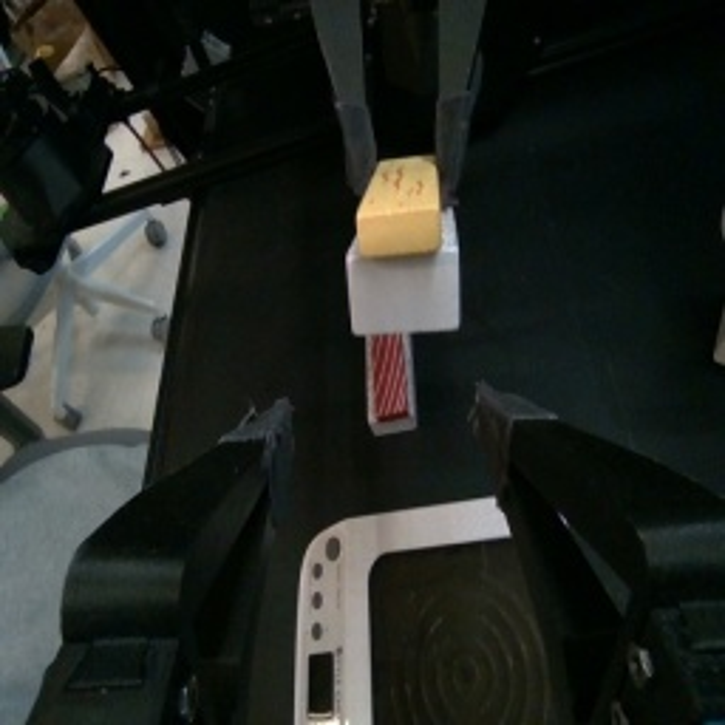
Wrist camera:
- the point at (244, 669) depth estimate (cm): 10
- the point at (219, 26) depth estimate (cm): 60
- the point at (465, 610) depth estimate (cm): 27
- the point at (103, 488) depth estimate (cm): 61
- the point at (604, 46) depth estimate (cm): 47
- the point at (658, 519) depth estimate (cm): 7
